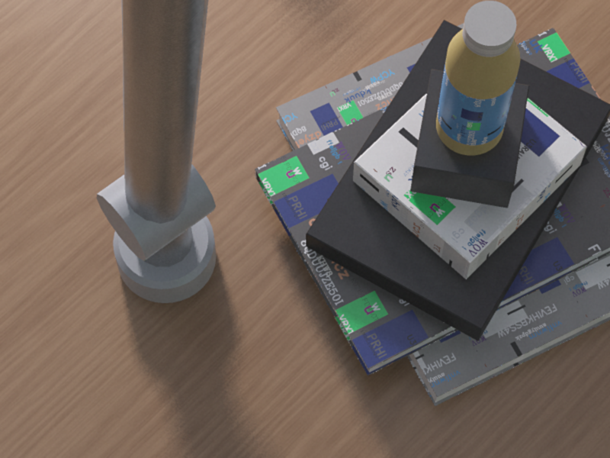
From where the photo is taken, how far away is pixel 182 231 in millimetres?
1118

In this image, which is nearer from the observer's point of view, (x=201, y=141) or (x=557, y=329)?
(x=557, y=329)

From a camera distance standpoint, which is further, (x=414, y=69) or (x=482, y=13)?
(x=414, y=69)

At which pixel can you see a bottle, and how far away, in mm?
(479, 80), 1009 mm

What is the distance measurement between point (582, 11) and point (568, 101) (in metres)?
0.126

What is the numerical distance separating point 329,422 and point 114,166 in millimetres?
246

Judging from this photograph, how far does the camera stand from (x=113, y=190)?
1.100m

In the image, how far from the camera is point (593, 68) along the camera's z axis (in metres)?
1.272

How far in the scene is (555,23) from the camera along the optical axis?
128.6cm

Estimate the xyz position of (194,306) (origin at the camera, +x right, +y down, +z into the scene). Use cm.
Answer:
(-7.7, 5.4, 119.7)

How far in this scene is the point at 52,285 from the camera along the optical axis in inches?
47.35

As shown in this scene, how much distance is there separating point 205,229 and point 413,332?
16.1cm

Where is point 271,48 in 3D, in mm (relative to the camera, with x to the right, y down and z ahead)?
(-25, -135, 1278)

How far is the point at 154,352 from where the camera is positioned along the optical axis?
3.883 feet

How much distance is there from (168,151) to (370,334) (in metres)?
0.251

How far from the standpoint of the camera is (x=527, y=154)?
114.2cm

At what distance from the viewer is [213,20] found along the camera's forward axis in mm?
1287
